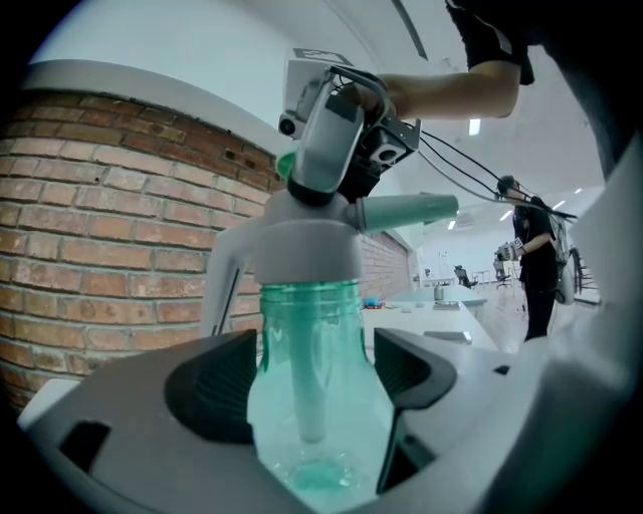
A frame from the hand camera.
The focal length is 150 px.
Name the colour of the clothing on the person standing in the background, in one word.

Black

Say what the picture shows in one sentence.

A wide-angle gripper view shows a spray bottle held up close in a bright indoor room, with someone standing in the background.

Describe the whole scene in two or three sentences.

A translucent green spray bottle with a pale grey head is held between dark gripper pads in the foreground, with an arm reaching in above it. A brick wall runs along the left, and a long white table stretches into a bright room. On the right, a person in dark clothing stands in the background.

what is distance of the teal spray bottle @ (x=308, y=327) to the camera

About 6.2 centimeters.

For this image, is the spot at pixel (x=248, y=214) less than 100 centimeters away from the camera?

yes

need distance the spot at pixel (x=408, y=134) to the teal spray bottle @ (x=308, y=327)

They're about 18.1 centimeters apart.

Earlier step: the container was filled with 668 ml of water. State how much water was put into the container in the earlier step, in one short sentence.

The container was filled with 668 ml of water.

